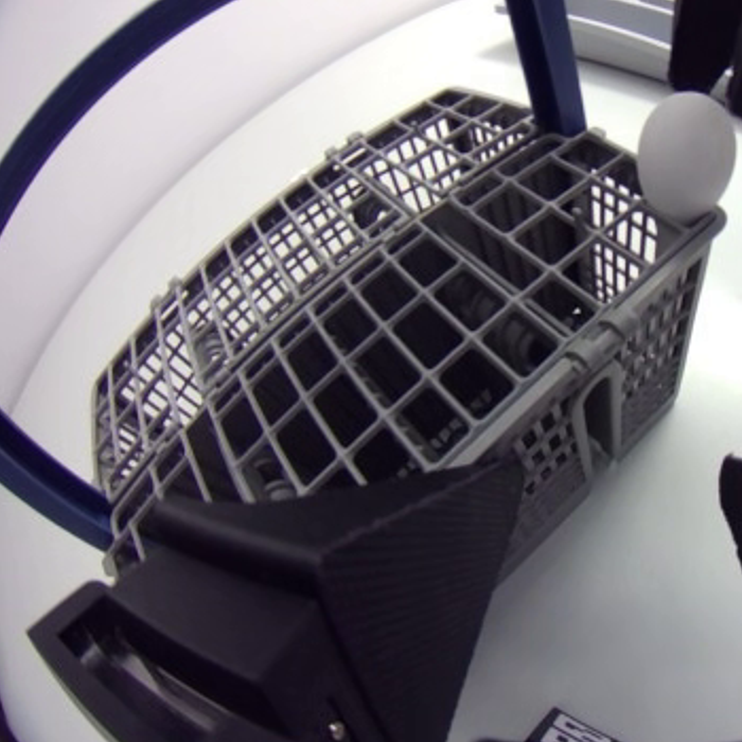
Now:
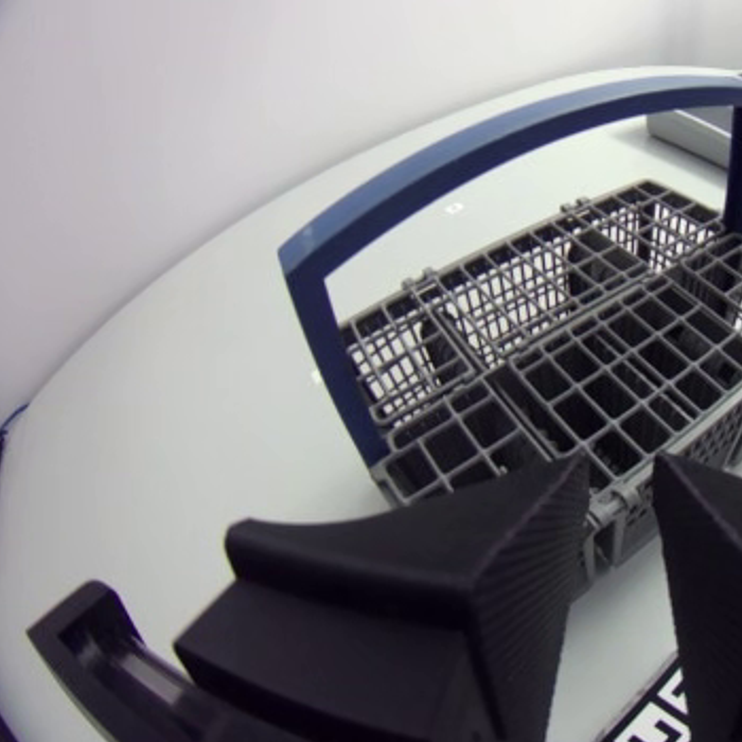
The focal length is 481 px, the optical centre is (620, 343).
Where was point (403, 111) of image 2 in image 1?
[262, 86]
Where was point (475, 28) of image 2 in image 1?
out of view
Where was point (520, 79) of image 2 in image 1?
[386, 21]
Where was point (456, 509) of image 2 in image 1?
on the gripper
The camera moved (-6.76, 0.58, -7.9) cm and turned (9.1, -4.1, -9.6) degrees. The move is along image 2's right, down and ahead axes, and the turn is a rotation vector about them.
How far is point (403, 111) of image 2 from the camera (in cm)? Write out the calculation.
Match in image 1: (262, 86)
Lens distortion: too large to triangulate
Depth by eye ~ 62.2 cm
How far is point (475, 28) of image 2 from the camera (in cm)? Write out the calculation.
Match in image 1: out of view, so can't triangulate
Depth by eye ~ 62.1 cm
